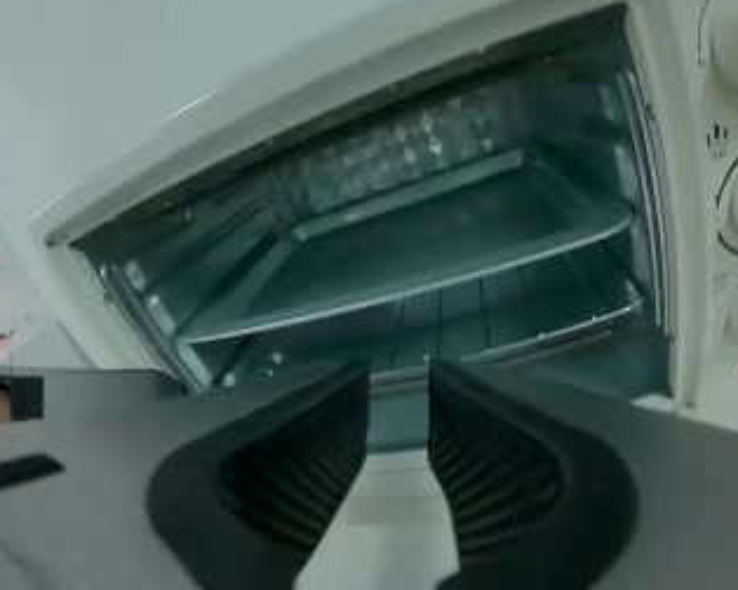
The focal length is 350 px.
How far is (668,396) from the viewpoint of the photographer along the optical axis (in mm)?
175

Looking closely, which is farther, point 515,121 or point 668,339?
point 515,121

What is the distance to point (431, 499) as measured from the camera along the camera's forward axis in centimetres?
21.6

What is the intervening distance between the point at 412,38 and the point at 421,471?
0.781 ft

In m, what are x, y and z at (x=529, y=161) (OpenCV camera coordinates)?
(0.155, -0.121, 0.300)

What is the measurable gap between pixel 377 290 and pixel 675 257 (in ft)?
0.494

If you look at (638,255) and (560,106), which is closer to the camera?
(638,255)

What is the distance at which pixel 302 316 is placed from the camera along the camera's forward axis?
0.722 feet

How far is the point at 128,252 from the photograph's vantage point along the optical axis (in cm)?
23.3

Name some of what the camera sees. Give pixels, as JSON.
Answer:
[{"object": "open oven", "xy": [736, 128]}]

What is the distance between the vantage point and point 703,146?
89 mm

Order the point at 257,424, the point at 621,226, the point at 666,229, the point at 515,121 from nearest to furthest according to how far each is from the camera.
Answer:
the point at 257,424
the point at 666,229
the point at 621,226
the point at 515,121

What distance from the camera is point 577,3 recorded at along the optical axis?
7.7 cm

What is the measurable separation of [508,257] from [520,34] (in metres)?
0.113

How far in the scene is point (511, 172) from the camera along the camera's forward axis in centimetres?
31.7

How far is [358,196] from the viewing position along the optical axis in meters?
0.395

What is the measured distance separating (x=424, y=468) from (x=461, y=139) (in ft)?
0.974

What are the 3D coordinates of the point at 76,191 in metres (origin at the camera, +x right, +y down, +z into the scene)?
(-0.157, -0.044, 0.155)
